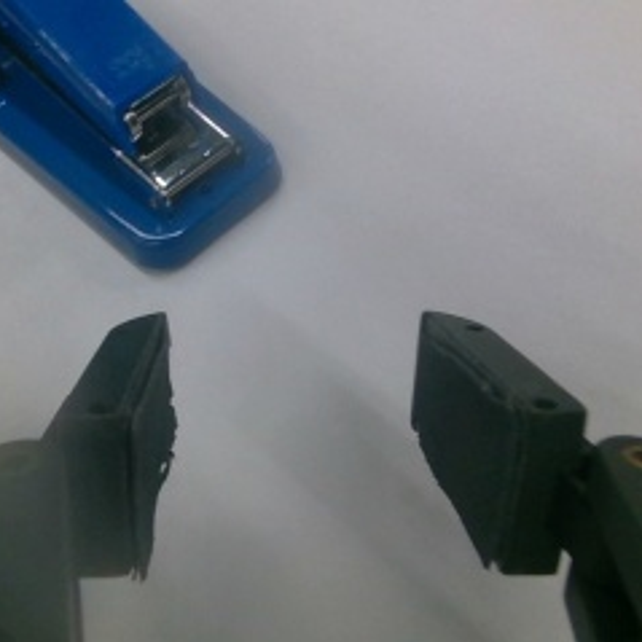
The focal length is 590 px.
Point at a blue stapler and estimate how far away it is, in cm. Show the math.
Location: (57, 71)
Edges: (30, 169), (158, 35)
Size in the image = sqrt((158 - 30)^2 + (169 - 35)^2) = 185 px
True size ≈ 5.3 cm
Distance from the camera = focal length * true size / size in the image = 590 * 5.3 / 185 = 16.9 cm
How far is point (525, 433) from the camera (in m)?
0.07
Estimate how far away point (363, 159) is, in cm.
16.8
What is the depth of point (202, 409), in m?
0.14
